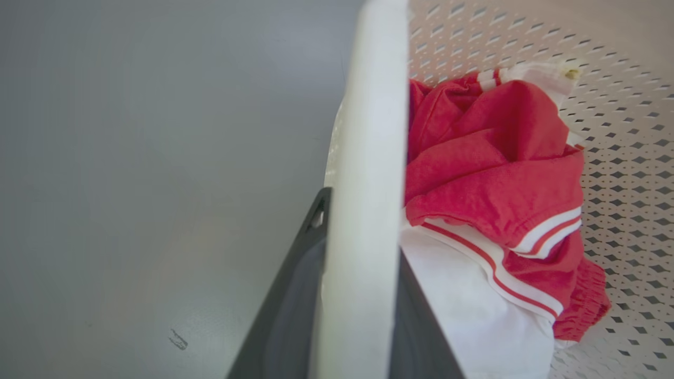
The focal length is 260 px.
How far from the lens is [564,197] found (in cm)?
13.6

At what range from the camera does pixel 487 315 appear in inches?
6.13

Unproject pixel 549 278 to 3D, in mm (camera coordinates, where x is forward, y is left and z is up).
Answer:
(155, -135, -61)

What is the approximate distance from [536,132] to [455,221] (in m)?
0.07

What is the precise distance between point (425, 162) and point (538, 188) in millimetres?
61

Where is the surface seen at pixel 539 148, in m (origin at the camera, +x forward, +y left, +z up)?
(0.147, -0.120, 0.019)

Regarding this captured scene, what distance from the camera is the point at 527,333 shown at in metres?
0.15

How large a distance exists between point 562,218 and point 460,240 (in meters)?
0.05

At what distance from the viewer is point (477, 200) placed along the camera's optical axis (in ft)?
0.45

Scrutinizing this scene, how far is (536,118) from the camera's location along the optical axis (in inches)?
5.70

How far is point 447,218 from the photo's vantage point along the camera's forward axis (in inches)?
5.87

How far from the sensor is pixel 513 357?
0.15 m

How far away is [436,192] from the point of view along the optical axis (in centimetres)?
14.6

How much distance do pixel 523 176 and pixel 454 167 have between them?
0.116 ft

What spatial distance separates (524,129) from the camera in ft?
0.48

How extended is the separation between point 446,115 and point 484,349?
0.496 feet

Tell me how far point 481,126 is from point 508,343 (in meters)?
0.14

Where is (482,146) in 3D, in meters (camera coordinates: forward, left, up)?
(0.150, -0.087, 0.021)
